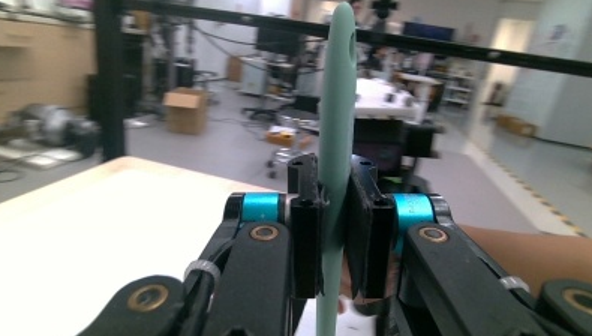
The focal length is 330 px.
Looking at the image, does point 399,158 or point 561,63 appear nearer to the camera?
point 399,158

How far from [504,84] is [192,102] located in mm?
4422

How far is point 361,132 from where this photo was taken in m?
0.190

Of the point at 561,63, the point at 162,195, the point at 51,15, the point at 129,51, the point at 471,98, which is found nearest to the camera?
the point at 162,195

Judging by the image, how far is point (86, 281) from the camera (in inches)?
14.59

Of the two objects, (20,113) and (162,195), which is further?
(20,113)

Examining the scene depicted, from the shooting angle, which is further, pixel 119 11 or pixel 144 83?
pixel 144 83

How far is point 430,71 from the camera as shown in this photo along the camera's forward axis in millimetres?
5323

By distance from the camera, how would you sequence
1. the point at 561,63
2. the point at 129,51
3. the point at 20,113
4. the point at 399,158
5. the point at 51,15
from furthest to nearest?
the point at 129,51, the point at 51,15, the point at 20,113, the point at 561,63, the point at 399,158

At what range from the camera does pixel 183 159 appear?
2.359m

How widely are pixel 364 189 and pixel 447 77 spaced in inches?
226.46

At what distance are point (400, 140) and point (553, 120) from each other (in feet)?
17.653

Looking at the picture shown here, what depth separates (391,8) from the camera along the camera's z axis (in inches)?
37.02

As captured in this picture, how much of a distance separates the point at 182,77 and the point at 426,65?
12.810ft

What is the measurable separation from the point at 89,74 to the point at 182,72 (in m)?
0.892

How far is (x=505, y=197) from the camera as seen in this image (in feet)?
8.953

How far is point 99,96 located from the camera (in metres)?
1.281

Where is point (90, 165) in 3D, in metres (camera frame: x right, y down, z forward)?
(-1.292, -0.014, 2.040)

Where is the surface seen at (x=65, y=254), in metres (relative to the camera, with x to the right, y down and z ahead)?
(-0.289, 0.108, 0.406)

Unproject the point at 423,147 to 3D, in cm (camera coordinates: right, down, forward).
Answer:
(7.5, -1.2, 19.2)

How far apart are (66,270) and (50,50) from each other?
286.5 centimetres

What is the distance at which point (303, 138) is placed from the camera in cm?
294.7

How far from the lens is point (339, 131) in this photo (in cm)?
8.9
